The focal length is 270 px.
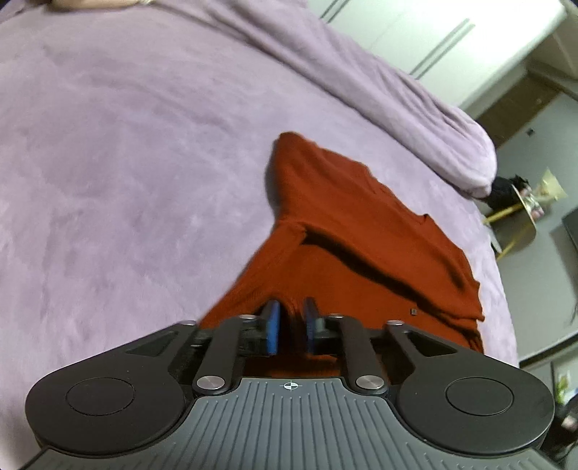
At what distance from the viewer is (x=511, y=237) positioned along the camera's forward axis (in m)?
1.754

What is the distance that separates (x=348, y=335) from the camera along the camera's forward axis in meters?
0.087

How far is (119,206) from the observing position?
19.5cm

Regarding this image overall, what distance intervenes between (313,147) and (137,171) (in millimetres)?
221

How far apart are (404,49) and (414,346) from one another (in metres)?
2.197

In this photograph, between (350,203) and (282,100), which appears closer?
(350,203)

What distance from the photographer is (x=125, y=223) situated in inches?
7.54

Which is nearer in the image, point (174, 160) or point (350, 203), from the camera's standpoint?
point (174, 160)

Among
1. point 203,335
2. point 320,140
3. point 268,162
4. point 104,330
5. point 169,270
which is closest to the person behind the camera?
point 203,335

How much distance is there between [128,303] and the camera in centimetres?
16.5

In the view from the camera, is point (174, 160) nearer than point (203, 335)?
No

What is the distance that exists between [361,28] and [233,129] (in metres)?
1.902

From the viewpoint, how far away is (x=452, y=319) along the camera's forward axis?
0.355 metres

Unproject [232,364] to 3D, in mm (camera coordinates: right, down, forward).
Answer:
(-16, 35, 68)

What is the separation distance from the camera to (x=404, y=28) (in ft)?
4.562

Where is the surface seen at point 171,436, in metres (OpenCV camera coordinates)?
(-0.024, 0.041, 0.041)

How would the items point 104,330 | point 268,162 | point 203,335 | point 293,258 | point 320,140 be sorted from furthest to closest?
point 320,140 → point 268,162 → point 293,258 → point 104,330 → point 203,335

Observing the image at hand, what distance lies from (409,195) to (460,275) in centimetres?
19.9

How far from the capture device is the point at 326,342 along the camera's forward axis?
3.81 inches

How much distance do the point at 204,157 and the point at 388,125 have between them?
22.40 inches

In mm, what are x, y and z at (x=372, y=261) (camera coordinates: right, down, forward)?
(92, 25, 291)

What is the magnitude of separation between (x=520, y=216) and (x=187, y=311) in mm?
2620

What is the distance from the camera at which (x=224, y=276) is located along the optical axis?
0.726ft
